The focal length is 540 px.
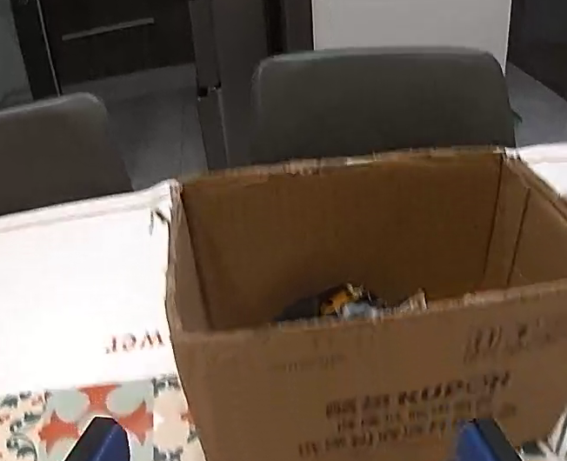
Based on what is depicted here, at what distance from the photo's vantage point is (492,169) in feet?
1.184

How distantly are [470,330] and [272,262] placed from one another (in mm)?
174

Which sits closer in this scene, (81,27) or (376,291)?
(376,291)

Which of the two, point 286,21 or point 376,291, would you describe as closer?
point 376,291

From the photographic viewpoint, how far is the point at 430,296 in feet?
1.369

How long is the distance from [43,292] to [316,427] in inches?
13.86

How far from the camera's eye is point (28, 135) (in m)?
0.635

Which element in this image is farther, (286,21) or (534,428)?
(286,21)

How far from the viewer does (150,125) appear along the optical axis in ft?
8.791

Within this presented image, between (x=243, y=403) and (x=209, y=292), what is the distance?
0.491 feet

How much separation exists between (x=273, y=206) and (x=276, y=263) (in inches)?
1.82

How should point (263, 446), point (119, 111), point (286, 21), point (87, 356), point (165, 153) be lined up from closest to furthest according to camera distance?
1. point (263, 446)
2. point (87, 356)
3. point (286, 21)
4. point (165, 153)
5. point (119, 111)

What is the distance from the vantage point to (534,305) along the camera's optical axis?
23.4 cm

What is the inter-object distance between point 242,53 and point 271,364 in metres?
1.501

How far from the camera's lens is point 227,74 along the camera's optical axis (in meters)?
1.644

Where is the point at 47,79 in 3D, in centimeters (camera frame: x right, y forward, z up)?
(-68.1, 140.8, 45.1)

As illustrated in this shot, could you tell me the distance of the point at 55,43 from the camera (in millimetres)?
3043

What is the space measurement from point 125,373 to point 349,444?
208mm

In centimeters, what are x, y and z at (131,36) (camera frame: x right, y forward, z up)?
(-94.5, 311.5, 123.4)

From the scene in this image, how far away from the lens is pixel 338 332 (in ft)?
0.745

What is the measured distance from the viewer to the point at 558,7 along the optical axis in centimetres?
274.4

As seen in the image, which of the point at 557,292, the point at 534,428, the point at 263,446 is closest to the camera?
the point at 557,292

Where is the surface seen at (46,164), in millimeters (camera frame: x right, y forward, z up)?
(-307, 646, 91)
